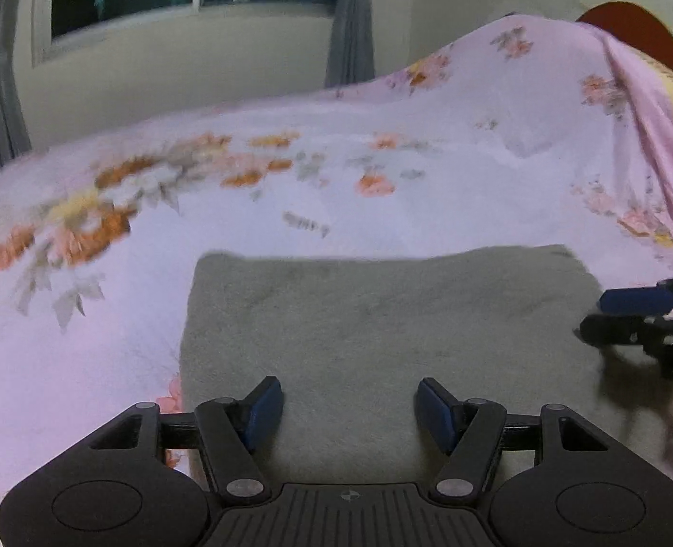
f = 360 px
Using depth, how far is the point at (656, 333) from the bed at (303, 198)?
14.5 in
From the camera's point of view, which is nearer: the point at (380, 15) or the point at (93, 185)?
the point at (93, 185)
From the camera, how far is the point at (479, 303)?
7.7 in
